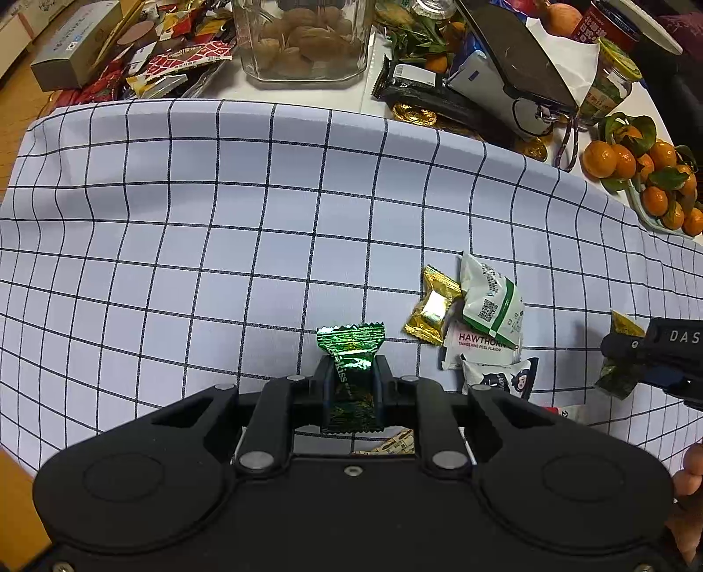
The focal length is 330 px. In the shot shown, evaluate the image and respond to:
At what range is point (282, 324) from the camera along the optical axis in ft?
0.733

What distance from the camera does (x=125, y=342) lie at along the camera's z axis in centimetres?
20.7

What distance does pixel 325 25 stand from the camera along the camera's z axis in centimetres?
21.1

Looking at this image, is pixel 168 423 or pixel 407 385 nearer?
pixel 168 423

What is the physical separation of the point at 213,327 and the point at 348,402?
12.6 centimetres

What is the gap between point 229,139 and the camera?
0.706 ft

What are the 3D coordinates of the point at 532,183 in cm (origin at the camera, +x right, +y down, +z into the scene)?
(15.7, -9.3, 25.0)

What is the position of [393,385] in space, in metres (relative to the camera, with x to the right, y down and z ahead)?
(0.013, 0.033, 0.107)

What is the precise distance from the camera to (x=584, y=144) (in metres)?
0.303

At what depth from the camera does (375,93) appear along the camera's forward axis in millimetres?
252

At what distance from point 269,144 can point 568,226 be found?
0.921 ft

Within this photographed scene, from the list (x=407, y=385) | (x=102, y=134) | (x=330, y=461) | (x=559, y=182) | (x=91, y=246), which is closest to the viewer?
(x=330, y=461)

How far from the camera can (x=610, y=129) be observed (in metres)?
0.280

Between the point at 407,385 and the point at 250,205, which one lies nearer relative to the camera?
the point at 407,385

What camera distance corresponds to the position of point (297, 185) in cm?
24.2

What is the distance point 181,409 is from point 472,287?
0.642 ft

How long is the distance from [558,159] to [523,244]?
11.3 cm

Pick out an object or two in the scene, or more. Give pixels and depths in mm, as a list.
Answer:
- checked cloth (219, 219): 237 mm
